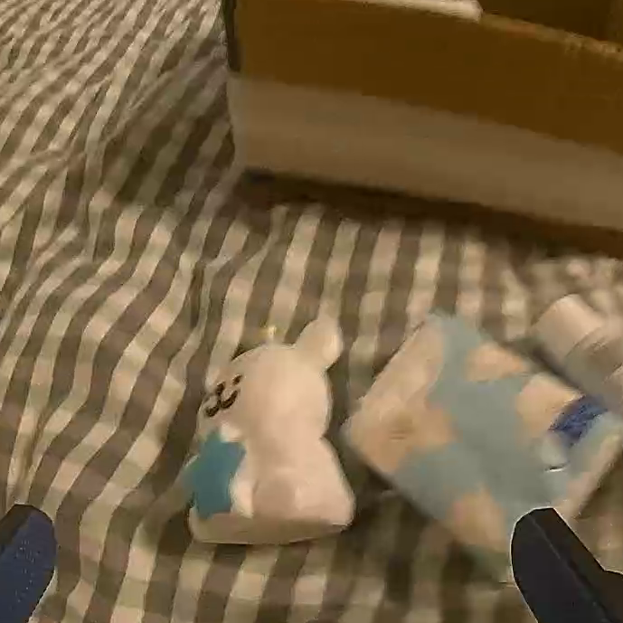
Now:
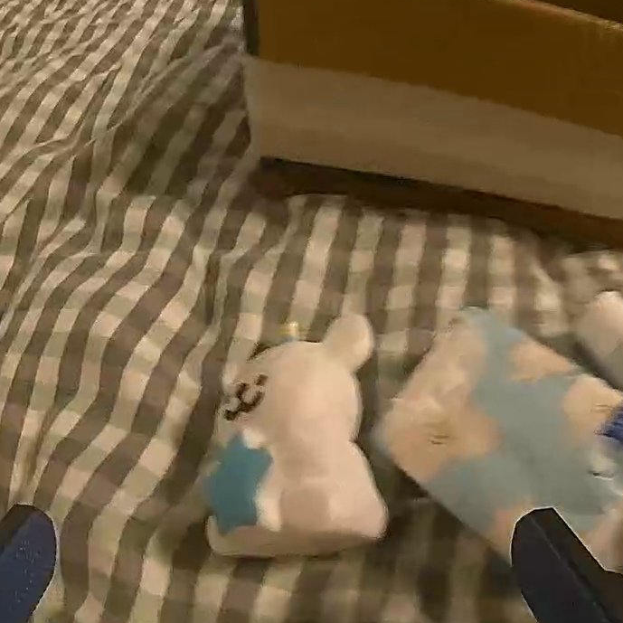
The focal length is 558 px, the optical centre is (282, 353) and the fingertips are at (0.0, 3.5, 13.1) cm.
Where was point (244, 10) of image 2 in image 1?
[227, 32]
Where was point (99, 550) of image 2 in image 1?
[89, 538]
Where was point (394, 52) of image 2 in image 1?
[369, 72]
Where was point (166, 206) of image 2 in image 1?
[155, 216]
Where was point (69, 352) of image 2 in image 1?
[62, 355]
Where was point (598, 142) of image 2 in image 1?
[569, 152]
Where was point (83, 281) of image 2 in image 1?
[76, 288]
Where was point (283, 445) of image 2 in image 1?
[256, 440]
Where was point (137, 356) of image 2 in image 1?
[126, 358]
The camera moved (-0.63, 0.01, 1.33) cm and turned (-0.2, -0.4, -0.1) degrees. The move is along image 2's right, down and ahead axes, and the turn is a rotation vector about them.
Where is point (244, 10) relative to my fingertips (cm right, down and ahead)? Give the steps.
Same point in image 1: (227, 32)
Lens distortion: too large to triangulate
Depth by eye ≈ 17.9 cm
Right of the camera ≈ -1.4 cm
Down from the camera ≈ -12.8 cm
From the fingertips = (right, down, depth) - fingertips = (-1.4, -12.8, 17.9) - (0.0, 3.5, 13.1) = (-1.4, -16.3, 4.8) cm
Between the fingers? no
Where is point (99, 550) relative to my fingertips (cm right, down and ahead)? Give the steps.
Same point in image 1: (89, 538)
Lens distortion: large, but it has little effect on this depth
With the camera's turn undone = (89, 538) rotated by (0.2, 0.4, 0.1) degrees = (93, 535)
Parallax in y = 535 - 550 = -15 px
Pixels from centre = 535 - 353 = 182 px
Depth = (focal length × move down - pixels from centre × move ahead) / parallax = (558 × 0.01 - 182 × 1.33) / (-15) = (5.58 - 242.06) / (-15) = -236.48 / (-15) = 15.8 cm
Right of the camera ≈ -5.6 cm
Down from the camera ≈ 6.0 cm
From the fingertips = (right, down, depth) - fingertips = (-5.6, 6.0, 15.8) - (0.0, 3.5, 13.1) = (-5.6, 2.5, 2.7) cm
Between the fingers? no
